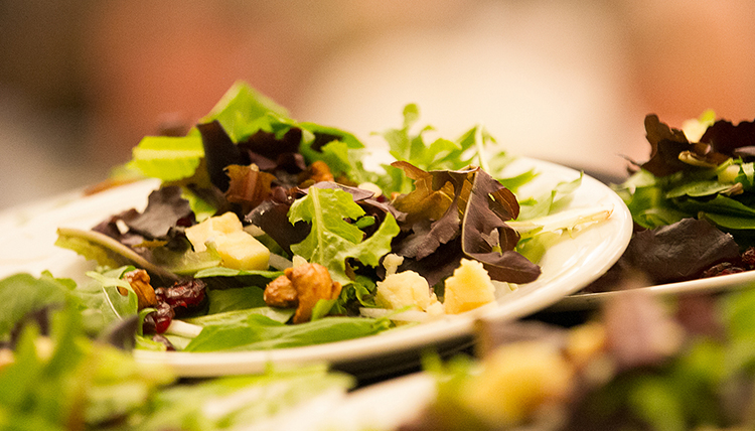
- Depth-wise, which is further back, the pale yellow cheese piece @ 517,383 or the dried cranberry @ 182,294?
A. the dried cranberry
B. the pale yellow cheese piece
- A
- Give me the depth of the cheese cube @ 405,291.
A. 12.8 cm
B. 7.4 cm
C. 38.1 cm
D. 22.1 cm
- D
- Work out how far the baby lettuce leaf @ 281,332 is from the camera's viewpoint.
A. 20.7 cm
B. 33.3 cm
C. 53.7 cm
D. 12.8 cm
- A
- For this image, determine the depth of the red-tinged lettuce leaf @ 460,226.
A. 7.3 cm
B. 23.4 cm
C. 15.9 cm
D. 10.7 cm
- B
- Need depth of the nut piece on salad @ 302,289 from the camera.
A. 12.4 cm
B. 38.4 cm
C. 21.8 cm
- C
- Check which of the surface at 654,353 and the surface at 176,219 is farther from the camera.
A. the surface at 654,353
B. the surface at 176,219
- B
